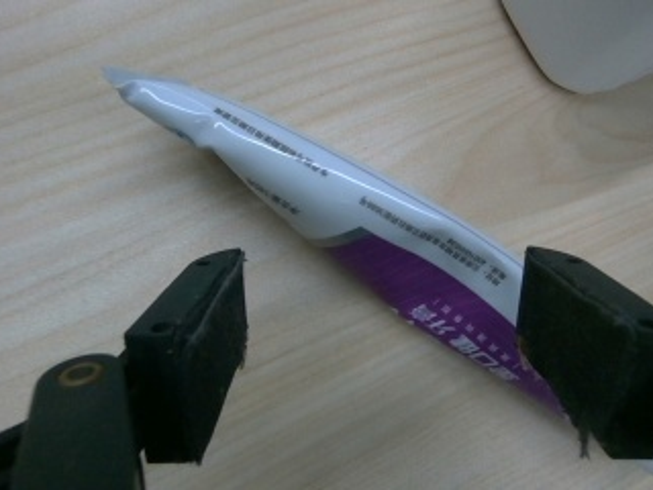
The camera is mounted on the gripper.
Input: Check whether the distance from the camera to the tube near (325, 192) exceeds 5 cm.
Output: Yes
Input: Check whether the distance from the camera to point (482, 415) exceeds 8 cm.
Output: Yes
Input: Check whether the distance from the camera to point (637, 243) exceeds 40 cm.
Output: No
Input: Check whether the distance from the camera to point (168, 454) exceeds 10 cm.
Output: No
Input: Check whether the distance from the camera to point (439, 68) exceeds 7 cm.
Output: Yes
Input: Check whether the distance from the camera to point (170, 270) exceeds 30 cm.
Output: No
